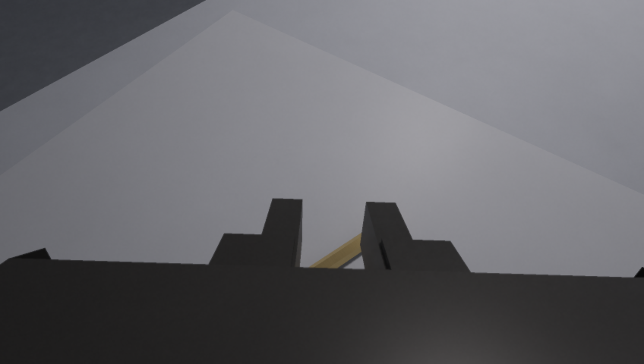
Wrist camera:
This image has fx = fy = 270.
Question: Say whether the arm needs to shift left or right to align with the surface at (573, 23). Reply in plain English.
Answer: For alignment with the surface at (573, 23), the direction of travel is right.

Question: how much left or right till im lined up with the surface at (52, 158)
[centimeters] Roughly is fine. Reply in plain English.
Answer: Measured left/right from the fingertips, the surface at (52, 158) sits 17 centimeters left.

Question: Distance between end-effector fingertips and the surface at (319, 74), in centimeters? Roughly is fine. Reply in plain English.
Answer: The Euclidean distance from the gripper fingertips to the surface at (319, 74) is 14 centimeters.

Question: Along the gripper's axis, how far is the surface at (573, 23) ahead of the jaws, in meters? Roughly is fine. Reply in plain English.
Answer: The forward distance from the fingertips along the gripper's pointing direction to the surface at (573, 23) is 0.20 meters.

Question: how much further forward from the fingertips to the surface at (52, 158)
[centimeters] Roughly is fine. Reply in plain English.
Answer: The approach-axis offset between the TCP and the surface at (52, 158) is 6 centimeters.

